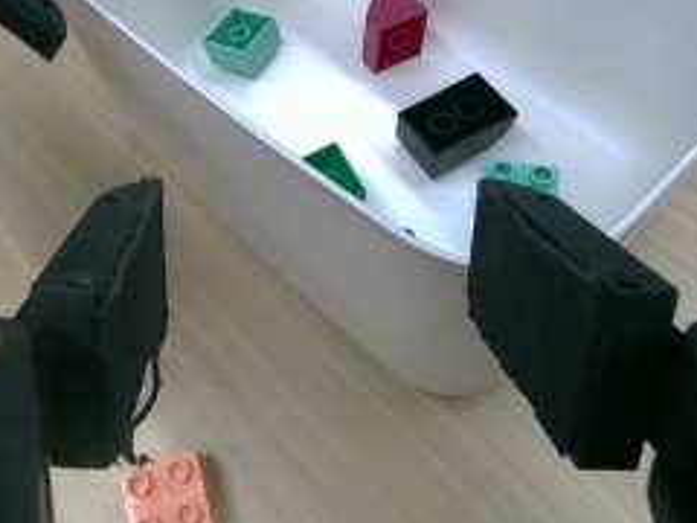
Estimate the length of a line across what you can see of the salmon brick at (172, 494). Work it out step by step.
Actual span ≈ 3.2 cm
Edges: (126, 502), (207, 488)
Span in pixels = √((207 − 126)² + (502 − 488)²) = 82 px
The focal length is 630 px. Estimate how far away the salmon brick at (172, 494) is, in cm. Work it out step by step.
Depth = focal length × actual span ÷ span in pixels = 630 × 3.2 ÷ 82 = 24.6 cm
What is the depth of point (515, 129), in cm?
32.1
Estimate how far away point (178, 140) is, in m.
0.247
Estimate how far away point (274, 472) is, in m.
0.259
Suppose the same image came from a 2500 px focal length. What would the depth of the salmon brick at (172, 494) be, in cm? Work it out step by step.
Depth = focal length × actual span ÷ span in pixels = 2500 × 3.2 ÷ 82 = 97.6 cm
